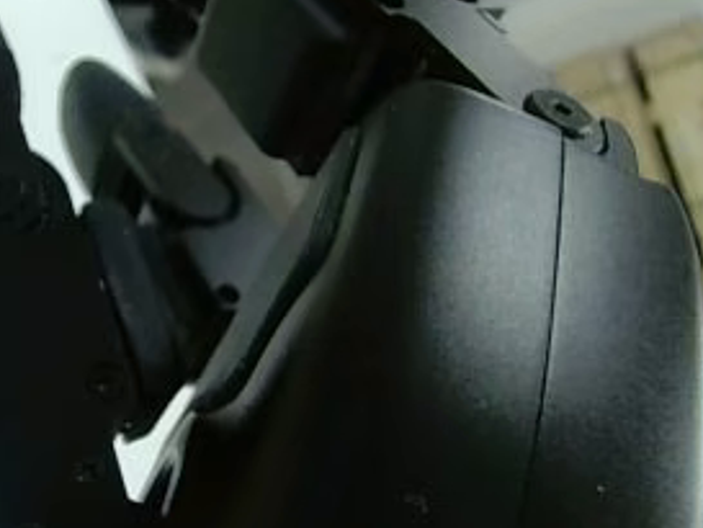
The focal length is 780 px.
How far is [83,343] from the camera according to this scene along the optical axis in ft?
0.235

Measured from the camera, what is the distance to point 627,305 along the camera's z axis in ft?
0.247

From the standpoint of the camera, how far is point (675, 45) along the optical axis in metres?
2.915

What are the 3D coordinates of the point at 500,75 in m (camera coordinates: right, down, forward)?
(0.016, -0.021, 0.093)

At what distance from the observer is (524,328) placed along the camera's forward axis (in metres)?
0.069

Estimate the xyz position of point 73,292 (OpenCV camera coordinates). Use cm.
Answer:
(-2.7, 0.3, 7.4)

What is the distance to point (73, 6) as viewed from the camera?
0.470m

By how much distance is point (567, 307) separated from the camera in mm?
72

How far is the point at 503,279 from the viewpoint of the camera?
2.77 inches

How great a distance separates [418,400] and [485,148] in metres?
0.027

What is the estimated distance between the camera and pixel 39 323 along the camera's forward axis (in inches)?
2.80

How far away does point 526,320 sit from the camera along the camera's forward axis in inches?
2.74

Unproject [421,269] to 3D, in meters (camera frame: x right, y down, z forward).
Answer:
(0.005, 0.000, 0.067)
